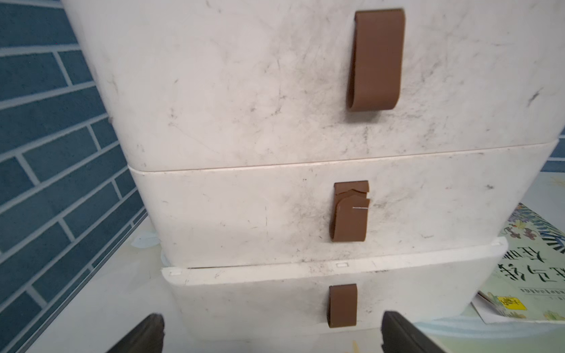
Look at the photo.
Query: How far is the spot at pixel x=220, y=196 to the spot at pixel x=243, y=123 in cm? Reply in plain English.
Result: 5 centimetres or so.
Query: is the spot at pixel x=220, y=196 more distant from the lens than the spot at pixel x=243, y=123
Result: yes
Query: Find the depth of the spot at pixel x=422, y=298. Give it in cm. Reply in plain English.
Result: Roughly 19 centimetres.
Query: If you measured from the camera, how much farther would the spot at pixel x=466, y=265 be than the spot at pixel x=258, y=3 in cm? Reply in plain English.
Result: Something like 8 centimetres.
Query: How much farther away does the spot at pixel x=510, y=134 sit than the spot at pixel x=159, y=0 in cm? Reply in plain English.
Result: Around 4 centimetres deeper.
